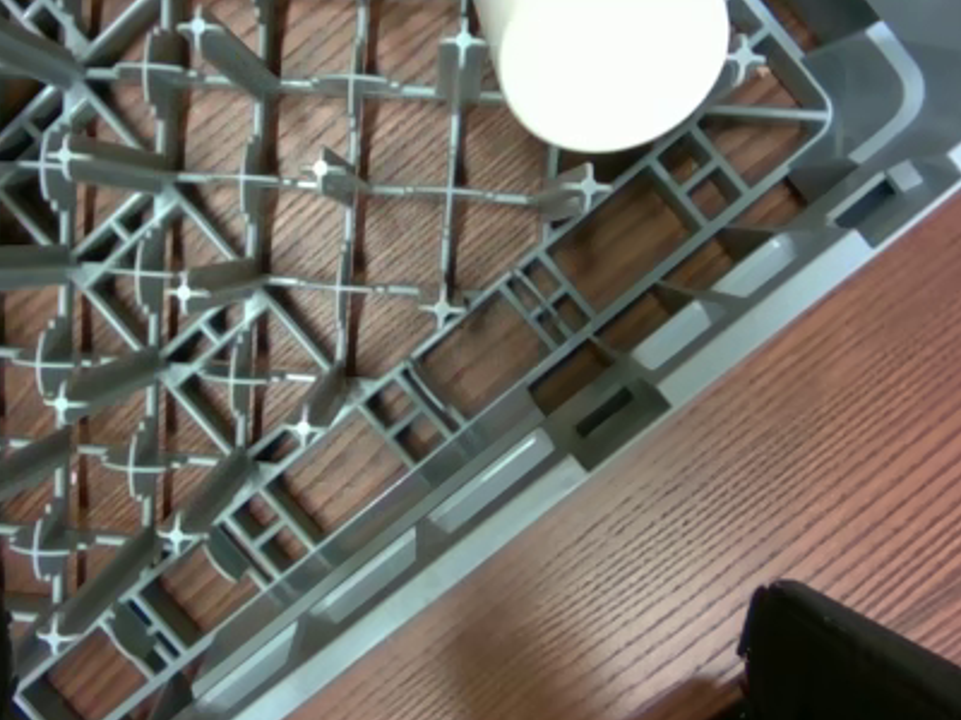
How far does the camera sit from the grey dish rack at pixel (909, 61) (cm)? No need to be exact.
23 cm
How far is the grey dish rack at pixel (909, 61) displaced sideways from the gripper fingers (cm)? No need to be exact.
right: 16 cm
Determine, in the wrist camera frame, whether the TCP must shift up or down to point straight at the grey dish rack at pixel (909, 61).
up
